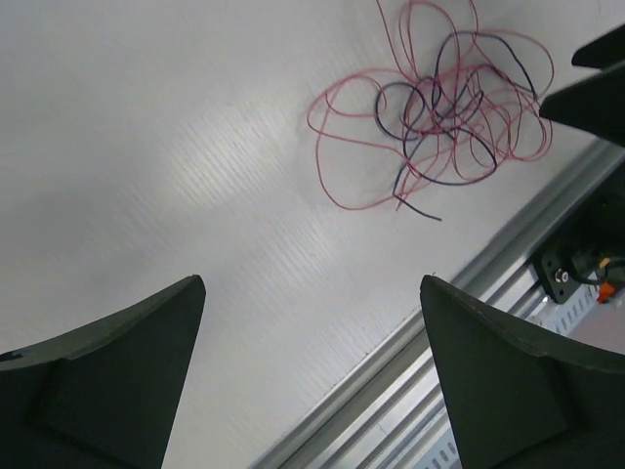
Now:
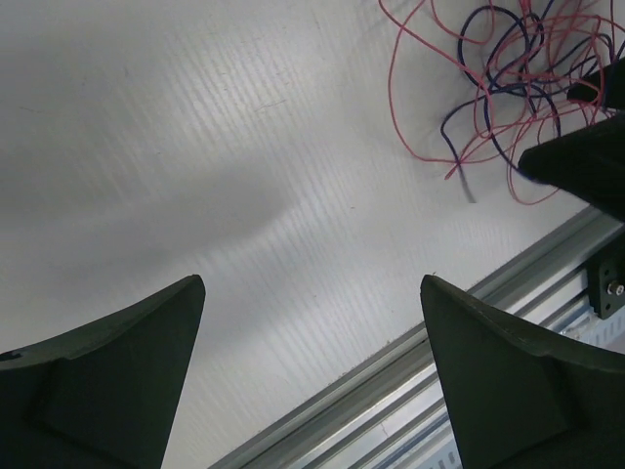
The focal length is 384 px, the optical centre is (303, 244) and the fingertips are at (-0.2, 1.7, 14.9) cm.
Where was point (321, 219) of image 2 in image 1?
[289, 267]
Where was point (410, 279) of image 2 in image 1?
[374, 299]
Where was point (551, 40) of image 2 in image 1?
[444, 89]
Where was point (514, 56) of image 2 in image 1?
[419, 110]
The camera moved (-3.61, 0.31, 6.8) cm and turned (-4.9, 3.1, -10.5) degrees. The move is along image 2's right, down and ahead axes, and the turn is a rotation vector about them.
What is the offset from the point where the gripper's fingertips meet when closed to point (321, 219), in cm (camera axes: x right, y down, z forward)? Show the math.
Same point in image 1: (289, 267)
Lens distortion: small
Without the rotation = (289, 267) rotated by (4.9, -3.1, 10.5) degrees = (267, 229)
Disparity in x = 267 - 321 = -54 px
Pixels from centre = 267 - 303 = -36 px
Depth = (focal length * move right - pixels from centre * move ahead) / disparity = (384 * (-3.61) - (-36) * 6.8) / (-54) = (-1386.24 - (-244.8)) / (-54) = -1141.44 / (-54) = 21.1 cm
Right of the camera = (x - centre x) * depth / focal length = (321 - 303) * 21.1 / 384 = 1.0 cm
Down from the camera = (y - centre y) * depth / focal length = (219 - 244) * 21.1 / 384 = -1.4 cm
Offset = (right, down, depth) - fingertips = (1.0, -1.4, 21.1) - (-0.2, 1.7, 14.9) = (1.2, -3.1, 6.2) cm
Between the fingers? no
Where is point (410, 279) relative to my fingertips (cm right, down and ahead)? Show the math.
Same point in image 1: (374, 299)
Lens distortion: small
Without the rotation = (374, 299) rotated by (4.9, -3.1, 10.5) degrees = (344, 276)
Disparity in x = 344 - 410 = -66 px
Pixels from centre = 344 - 303 = 41 px
Depth = (focal length * move right - pixels from centre * move ahead) / disparity = (384 * (-3.61) - 41 * 6.8) / (-66) = (-1386.24 - 278.8) / (-66) = -1665.04 / (-66) = 25.2 cm
Right of the camera = (x - centre x) * depth / focal length = (410 - 303) * 25.2 / 384 = 7.0 cm
Down from the camera = (y - centre y) * depth / focal length = (279 - 244) * 25.2 / 384 = 2.3 cm
Offset = (right, down, depth) - fingertips = (7.0, 2.3, 25.2) - (-0.2, 1.7, 14.9) = (7.2, 0.6, 10.3) cm
Between the fingers? no
